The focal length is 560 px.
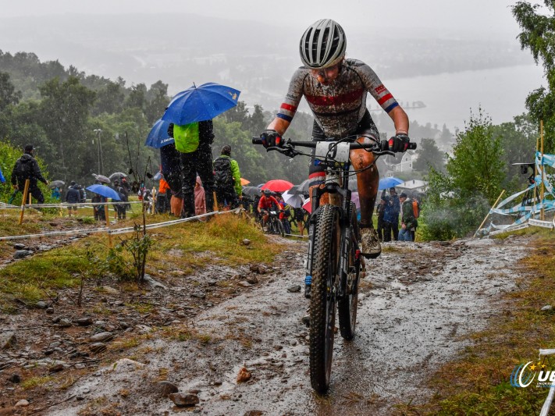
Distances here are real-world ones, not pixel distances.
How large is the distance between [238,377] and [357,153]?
2010 mm

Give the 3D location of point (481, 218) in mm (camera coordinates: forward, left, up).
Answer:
(31040, -11359, -564)

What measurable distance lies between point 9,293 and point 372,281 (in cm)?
442

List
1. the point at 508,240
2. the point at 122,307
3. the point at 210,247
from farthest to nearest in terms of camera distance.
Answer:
the point at 508,240 → the point at 210,247 → the point at 122,307

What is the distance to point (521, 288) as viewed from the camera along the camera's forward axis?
21.7 feet

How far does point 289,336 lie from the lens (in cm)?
527

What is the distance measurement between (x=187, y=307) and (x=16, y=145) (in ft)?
217

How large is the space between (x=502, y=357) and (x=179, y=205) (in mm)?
8541

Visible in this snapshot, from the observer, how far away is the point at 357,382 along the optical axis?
3.99m

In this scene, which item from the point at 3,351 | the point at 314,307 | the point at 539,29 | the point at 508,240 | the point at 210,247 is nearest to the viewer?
the point at 314,307

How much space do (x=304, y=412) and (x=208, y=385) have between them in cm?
84

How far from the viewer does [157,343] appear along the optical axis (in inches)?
188

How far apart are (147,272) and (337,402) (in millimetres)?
4192

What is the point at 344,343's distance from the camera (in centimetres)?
488

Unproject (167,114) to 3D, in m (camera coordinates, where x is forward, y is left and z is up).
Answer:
(9.95, 1.95, 1.66)

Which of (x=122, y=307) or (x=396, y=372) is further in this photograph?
(x=122, y=307)

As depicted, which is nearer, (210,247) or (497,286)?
(497,286)

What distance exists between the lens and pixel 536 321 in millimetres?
5011

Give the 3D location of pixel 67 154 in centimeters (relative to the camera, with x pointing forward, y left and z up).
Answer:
(7141, 2658, 682)

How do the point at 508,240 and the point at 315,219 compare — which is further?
the point at 508,240

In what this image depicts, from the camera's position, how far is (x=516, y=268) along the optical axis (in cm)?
795

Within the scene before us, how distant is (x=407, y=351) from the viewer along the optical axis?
462cm

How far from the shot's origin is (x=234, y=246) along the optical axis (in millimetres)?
9765
